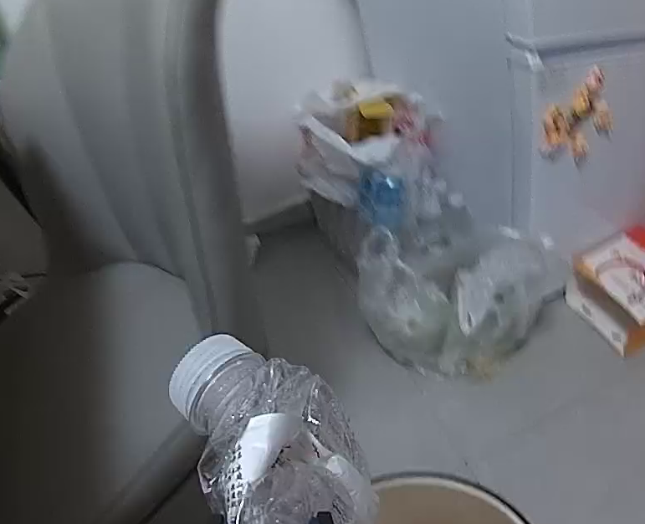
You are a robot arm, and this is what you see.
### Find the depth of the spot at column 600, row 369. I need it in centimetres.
91.4

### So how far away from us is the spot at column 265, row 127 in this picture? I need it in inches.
48.3

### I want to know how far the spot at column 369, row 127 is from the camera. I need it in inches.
43.3

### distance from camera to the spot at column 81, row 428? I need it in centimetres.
48.7

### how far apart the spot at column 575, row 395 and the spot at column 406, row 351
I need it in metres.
0.345

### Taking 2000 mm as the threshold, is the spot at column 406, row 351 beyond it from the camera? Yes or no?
no

